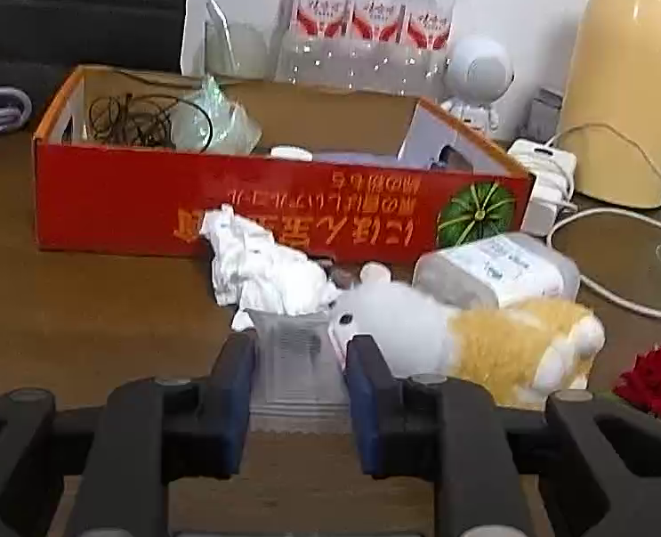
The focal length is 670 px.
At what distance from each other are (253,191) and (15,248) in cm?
15.5

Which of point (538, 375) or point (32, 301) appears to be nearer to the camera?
point (538, 375)

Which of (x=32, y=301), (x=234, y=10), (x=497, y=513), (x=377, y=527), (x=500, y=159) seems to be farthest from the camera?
(x=234, y=10)

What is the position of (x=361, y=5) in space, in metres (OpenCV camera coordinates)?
(0.035, -0.278, 0.668)

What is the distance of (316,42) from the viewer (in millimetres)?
675

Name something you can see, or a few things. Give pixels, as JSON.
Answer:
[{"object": "small clear plastic packet", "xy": [298, 358]}]

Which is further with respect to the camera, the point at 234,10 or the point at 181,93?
the point at 234,10

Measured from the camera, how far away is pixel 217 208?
395 mm

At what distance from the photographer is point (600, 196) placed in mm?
648

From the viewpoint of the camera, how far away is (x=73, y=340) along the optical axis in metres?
0.314

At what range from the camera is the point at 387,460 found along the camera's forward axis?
0.330ft

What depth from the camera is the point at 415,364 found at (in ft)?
0.933

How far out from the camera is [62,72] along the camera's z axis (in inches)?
22.66

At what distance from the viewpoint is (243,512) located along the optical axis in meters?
0.240

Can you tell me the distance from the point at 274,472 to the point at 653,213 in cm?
54.7

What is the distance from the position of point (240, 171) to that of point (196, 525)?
218 millimetres

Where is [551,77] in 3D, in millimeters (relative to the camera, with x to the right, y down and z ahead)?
(291, -242, 809)

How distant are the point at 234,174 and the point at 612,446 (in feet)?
1.078
